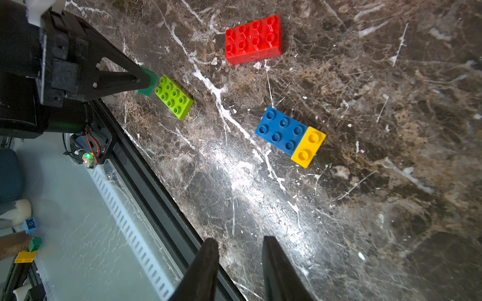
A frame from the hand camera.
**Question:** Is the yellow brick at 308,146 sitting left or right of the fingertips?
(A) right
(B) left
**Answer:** A

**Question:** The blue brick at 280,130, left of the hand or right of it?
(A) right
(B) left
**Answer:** A

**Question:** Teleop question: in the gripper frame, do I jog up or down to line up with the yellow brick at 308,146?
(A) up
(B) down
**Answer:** A

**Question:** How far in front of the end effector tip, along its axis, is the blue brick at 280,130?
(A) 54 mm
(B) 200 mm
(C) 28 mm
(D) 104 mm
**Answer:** D

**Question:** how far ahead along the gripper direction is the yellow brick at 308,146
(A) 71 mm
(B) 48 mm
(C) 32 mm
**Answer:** A

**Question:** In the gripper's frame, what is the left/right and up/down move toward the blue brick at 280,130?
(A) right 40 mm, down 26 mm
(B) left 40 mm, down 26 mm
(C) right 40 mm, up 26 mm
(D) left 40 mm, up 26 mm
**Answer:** C

